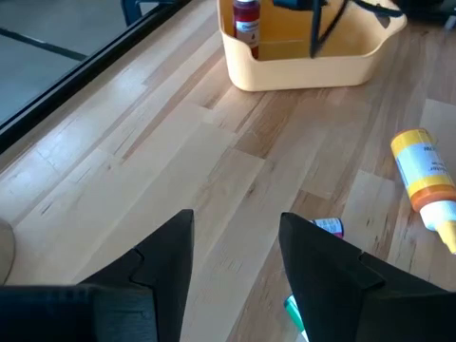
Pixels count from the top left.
### Can you confirm the white label at <243, 26> lies to the right of the end effector?
Yes

### How far must the end effector move forward until its tips are level with the orange-yellow bottle at <427, 185>?
142 millimeters from the fingertips.

### what sideways move puts the gripper in line with the orange-yellow bottle at <427, 185>?
168 millimeters to the right, more or less.

### Distance the end effector must still advance to come level with the white label at <243, 26>?
Approximately 329 millimeters.

